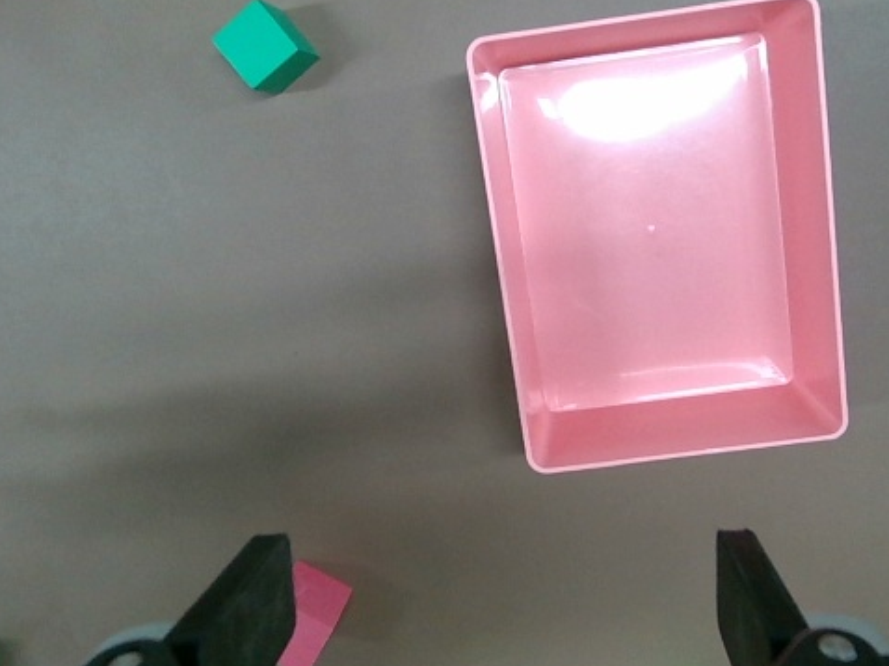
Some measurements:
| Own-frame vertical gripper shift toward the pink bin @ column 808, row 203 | up |
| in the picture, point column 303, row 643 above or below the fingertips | below |
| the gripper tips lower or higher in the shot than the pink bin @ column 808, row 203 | lower |
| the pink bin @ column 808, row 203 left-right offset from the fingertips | 8.2 inches to the right |
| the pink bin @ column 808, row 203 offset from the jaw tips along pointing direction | 15.3 inches |
